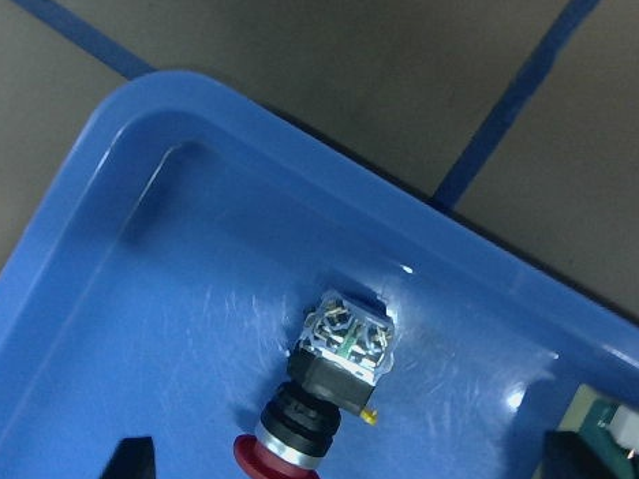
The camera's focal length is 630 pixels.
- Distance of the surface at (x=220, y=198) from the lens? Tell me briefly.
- The surface at (x=220, y=198) sits about 10.2 inches away.
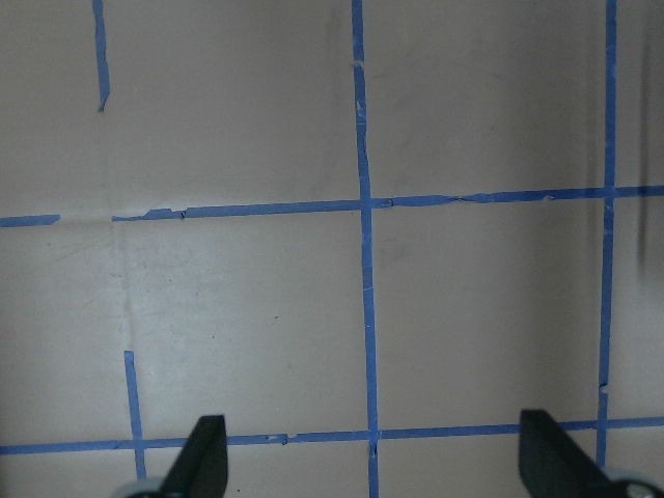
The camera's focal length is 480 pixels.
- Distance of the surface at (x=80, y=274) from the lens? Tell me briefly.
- The surface at (x=80, y=274) sits about 19.0 inches away.
